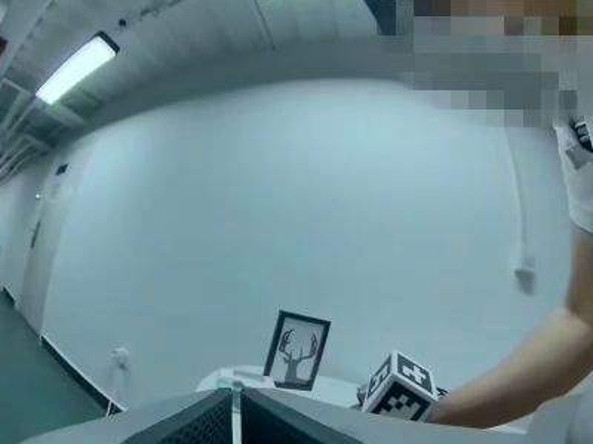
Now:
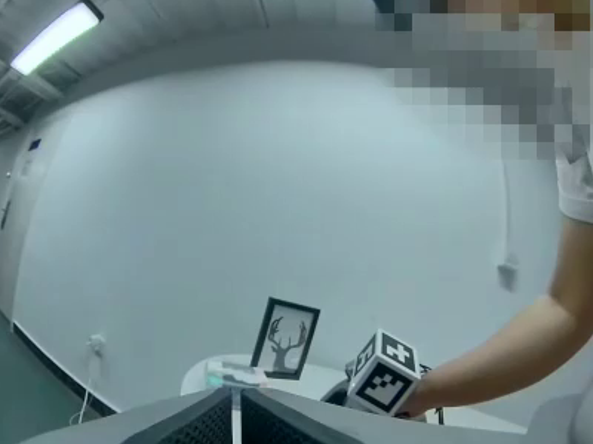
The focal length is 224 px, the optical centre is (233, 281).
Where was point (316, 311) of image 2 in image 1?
[327, 323]
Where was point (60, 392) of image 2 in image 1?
[84, 402]
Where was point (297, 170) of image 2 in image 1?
[307, 187]
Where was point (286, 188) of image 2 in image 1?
[297, 205]
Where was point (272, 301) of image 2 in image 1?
[282, 313]
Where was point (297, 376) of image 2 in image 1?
[309, 387]
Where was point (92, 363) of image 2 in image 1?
[116, 375]
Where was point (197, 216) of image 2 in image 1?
[214, 235]
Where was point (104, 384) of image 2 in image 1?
[127, 395]
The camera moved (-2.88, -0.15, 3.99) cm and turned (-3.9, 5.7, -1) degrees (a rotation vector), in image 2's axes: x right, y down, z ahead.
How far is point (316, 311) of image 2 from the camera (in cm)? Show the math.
Match in image 1: (327, 323)
Lens distortion: small
Without the rotation = (327, 323) rotated by (3.9, -5.7, 1) degrees = (300, 308)
Shift in x = 300 - 316 = -16 px
Pixels from centre = 300 - 233 = 67 px
Depth = (focal length * move right - pixels from centre * move ahead) / shift = (224 * (-2.88) - 67 * 3.99) / (-16) = (-645.12 - 267.33) / (-16) = -912.45 / (-16) = 57.0 cm
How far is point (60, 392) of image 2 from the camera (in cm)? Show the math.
Match in image 1: (84, 402)
Lens distortion: too large to triangulate
Estimated depth ≈ 110.7 cm
